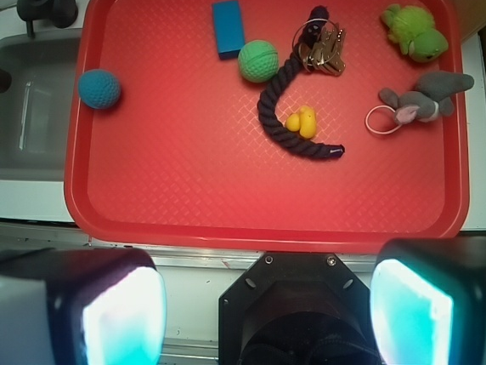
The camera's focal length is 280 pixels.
Suppose the blue ball at pixel x=99, y=89 gets packed so it sits right over the green ball at pixel x=257, y=61. In the photo, does the blue ball at pixel x=99, y=89 move right or left?
=> Right
Suppose the blue ball at pixel x=99, y=89 and the blue block at pixel x=228, y=28 trade spots. Would the blue ball at pixel x=99, y=89 then be the one farther left in the image?
=> No
